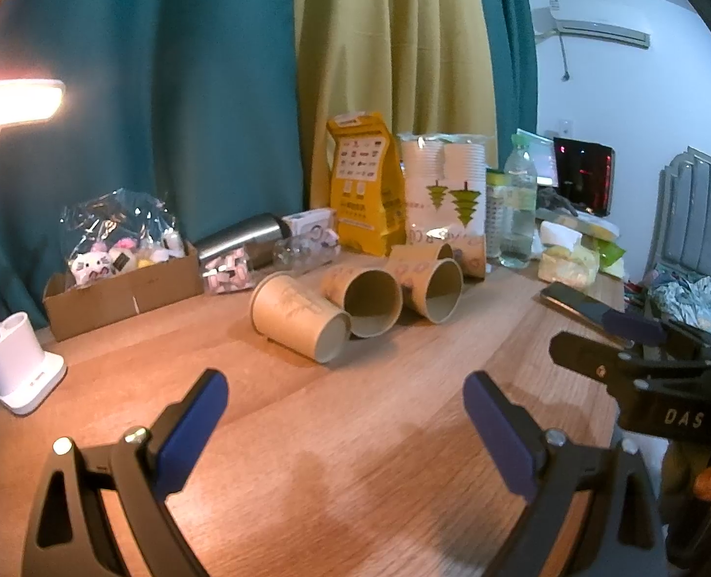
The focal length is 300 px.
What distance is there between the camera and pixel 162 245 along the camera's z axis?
1.316 feet

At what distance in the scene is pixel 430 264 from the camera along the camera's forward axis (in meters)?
0.33

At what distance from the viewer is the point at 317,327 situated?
25.4 centimetres

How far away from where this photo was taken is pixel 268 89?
437mm

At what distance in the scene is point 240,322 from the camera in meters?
0.34

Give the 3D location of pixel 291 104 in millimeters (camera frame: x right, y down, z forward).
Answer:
(-120, -360, 497)

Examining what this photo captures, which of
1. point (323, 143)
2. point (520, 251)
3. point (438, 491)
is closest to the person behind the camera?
point (438, 491)

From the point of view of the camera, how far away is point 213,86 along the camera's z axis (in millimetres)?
364

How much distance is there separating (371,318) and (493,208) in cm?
32.2

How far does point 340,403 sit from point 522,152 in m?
0.47

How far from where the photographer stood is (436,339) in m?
0.31

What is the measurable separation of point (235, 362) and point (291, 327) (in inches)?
2.88

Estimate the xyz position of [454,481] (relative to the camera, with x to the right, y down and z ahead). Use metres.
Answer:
(0.066, 0.126, 0.159)

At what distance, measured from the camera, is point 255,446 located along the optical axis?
0.19 meters

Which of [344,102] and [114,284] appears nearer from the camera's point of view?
[114,284]

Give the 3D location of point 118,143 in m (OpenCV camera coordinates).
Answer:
(-0.373, -0.233, 0.323)

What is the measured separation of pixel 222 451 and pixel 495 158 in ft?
3.63

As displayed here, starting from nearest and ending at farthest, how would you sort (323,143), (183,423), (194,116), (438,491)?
(183,423) → (438,491) → (194,116) → (323,143)

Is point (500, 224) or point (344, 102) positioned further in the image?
point (344, 102)

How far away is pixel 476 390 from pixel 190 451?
10.2cm

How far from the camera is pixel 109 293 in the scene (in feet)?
1.01

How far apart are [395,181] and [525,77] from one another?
137.7cm

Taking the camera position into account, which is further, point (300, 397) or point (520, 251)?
point (520, 251)
